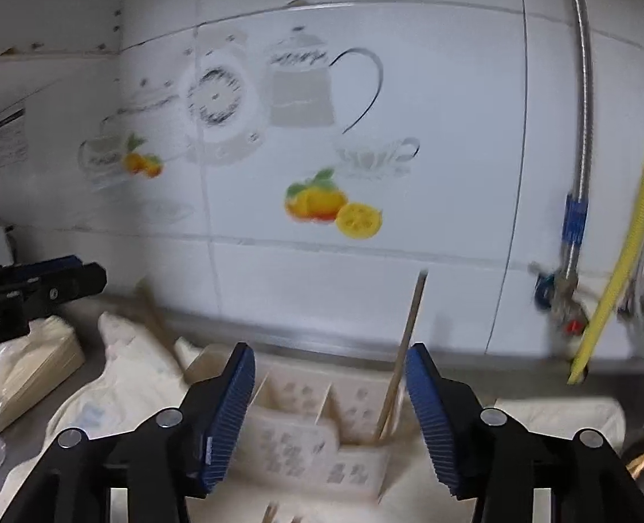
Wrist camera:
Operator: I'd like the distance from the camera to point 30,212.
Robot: 50.1 centimeters.
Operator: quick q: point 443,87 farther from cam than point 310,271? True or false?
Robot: False.
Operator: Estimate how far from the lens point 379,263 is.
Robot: 35.7 centimeters.
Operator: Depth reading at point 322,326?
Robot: 40.8 centimeters.
